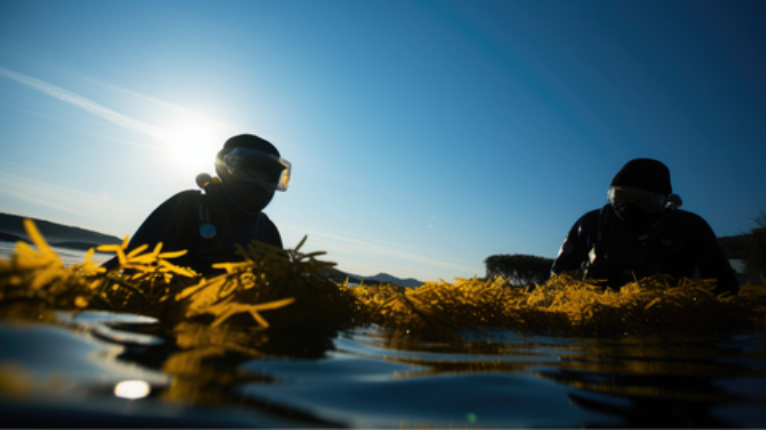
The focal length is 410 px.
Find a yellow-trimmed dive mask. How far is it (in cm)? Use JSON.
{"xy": [259, 168], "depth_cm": 133.5}
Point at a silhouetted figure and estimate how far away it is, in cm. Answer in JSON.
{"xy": [643, 234], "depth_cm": 133.6}
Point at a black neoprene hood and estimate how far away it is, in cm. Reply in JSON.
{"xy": [643, 176], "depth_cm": 133.0}
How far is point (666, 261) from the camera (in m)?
1.320
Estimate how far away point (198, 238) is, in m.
1.167
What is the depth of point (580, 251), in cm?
151.6
